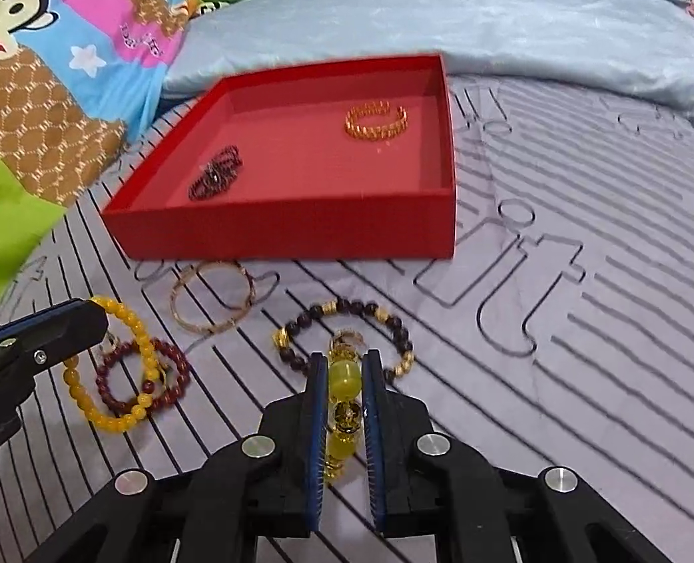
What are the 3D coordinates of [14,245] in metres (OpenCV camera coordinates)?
(-0.363, -0.035, 0.342)

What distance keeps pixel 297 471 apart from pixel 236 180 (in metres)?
0.304

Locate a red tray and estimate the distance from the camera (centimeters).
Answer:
(278, 234), 24.1 centimeters

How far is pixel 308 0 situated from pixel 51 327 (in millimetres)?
809

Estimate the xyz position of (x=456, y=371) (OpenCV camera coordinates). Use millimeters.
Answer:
(54, 45, 196)

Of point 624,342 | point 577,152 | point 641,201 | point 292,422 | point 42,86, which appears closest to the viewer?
point 292,422

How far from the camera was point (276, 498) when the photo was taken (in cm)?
6.5

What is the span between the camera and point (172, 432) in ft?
0.643

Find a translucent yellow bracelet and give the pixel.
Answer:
[344, 384]

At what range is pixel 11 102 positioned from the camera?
351mm

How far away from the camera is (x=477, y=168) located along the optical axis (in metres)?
0.298

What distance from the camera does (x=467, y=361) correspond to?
198mm

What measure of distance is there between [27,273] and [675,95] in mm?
723

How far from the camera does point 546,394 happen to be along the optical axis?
0.583 ft

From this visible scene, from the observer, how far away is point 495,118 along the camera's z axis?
0.344 m

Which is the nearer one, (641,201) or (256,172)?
(641,201)

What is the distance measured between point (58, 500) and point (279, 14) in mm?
762

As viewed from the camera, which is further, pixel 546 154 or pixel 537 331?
pixel 546 154

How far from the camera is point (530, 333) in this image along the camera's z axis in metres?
0.201
